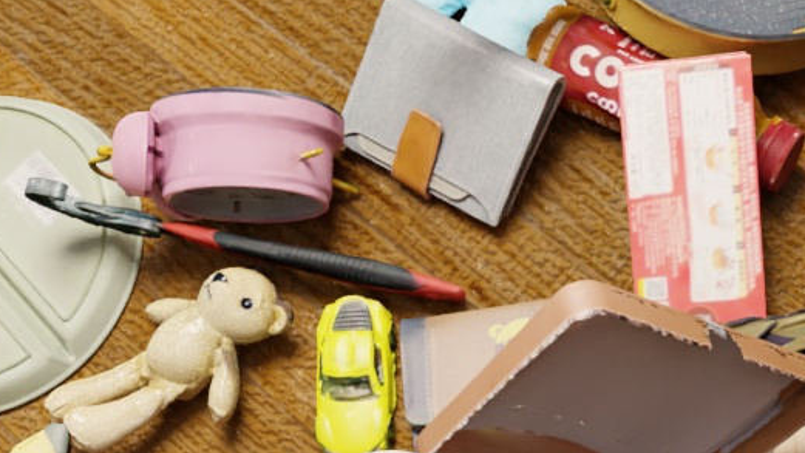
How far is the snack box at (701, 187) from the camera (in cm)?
81.5
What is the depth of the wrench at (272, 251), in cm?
86.4
